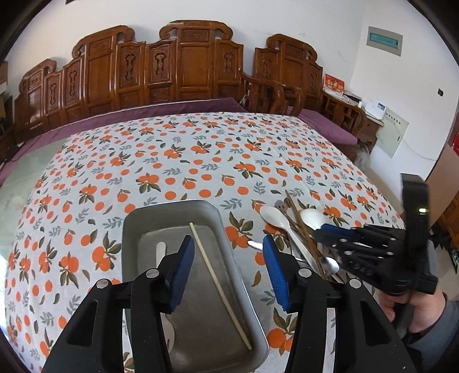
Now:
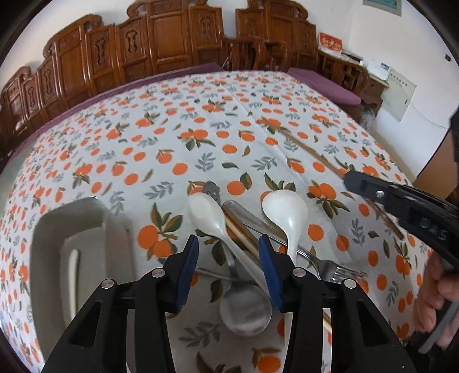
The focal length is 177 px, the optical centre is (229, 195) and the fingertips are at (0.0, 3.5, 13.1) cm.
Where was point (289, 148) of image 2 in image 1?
[309, 183]
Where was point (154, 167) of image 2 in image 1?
[222, 187]
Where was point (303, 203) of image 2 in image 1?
[323, 217]
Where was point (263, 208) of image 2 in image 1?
[302, 218]
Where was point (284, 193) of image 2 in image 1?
[312, 210]
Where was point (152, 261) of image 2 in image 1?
[236, 249]
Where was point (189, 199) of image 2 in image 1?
[257, 211]
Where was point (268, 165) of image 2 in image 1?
[298, 194]
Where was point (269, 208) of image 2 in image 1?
[305, 218]
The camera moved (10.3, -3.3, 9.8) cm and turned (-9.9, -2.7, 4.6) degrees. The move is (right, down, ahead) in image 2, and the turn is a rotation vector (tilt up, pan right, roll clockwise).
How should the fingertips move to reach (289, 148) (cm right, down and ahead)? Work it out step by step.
In image 1: (309, 183)
Lens distortion: too large to triangulate
Depth by eye ≈ 25.9 cm
Right of the camera ≈ 9.4 cm
Down from the camera ≈ -7.4 cm
From the fingertips = (right, down, depth) - fingertips = (9.4, -7.4, 25.9) - (0.0, 3.5, 13.1) = (9.4, -10.9, 12.8) cm
Would closing now pinch that exact spot? no
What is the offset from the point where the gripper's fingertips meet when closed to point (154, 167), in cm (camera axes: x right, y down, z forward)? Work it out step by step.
In image 1: (222, 187)
Lens distortion: too large to triangulate
Depth by eye ≈ 22.8 cm
Right of the camera ≈ -10.4 cm
Down from the camera ≈ -3.8 cm
From the fingertips = (right, down, depth) - fingertips = (-10.4, -3.8, 22.8) - (0.0, 3.5, 13.1) = (-10.4, -7.3, 9.7) cm
Would closing now pinch that exact spot? no
